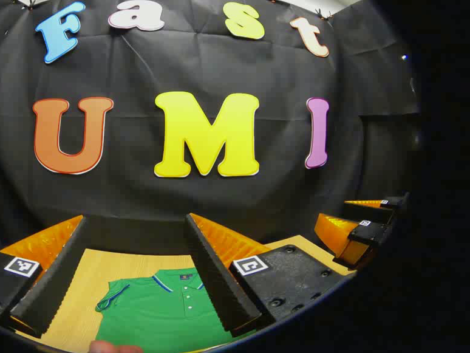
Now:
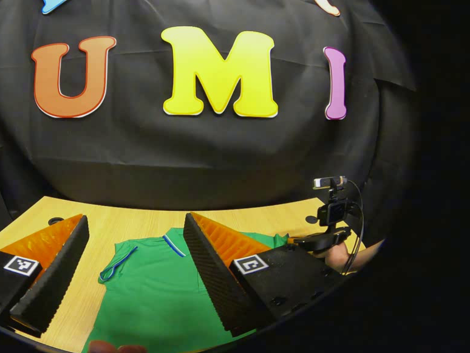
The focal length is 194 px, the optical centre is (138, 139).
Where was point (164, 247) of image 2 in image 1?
[154, 285]
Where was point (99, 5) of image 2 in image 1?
[99, 61]
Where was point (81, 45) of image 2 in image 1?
[81, 104]
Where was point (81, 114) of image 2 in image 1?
[78, 171]
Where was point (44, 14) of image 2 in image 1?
[46, 63]
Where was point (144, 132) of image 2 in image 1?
[136, 190]
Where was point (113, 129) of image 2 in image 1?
[107, 186]
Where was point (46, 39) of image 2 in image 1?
[47, 91]
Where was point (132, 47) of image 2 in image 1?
[128, 109]
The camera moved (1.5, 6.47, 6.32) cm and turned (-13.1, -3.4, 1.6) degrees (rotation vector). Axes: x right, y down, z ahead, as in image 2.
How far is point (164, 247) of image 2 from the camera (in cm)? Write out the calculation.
In image 1: (154, 285)
Lens distortion: too large to triangulate
Estimated depth ≈ 39.7 cm
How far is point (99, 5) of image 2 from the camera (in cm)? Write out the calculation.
In image 1: (99, 61)
Lens distortion: too large to triangulate
Estimated depth ≈ 49.7 cm
